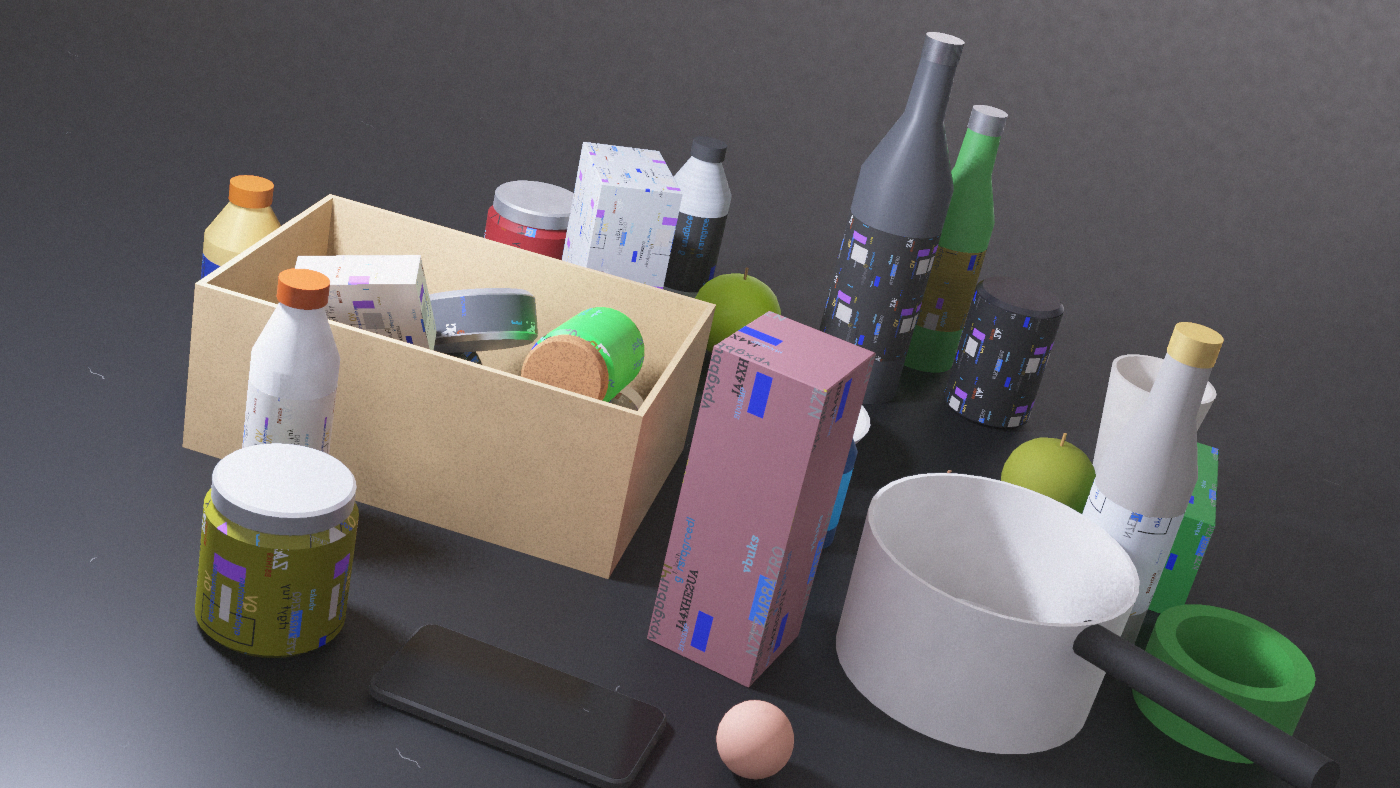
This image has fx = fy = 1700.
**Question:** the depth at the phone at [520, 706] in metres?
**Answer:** roughly 0.94 m

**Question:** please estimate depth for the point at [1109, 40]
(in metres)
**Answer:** roughly 2.89 m

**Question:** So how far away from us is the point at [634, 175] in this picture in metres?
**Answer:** roughly 1.26 m

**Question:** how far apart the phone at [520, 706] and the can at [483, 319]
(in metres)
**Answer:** roughly 0.30 m

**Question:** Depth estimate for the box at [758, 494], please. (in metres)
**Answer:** roughly 0.97 m

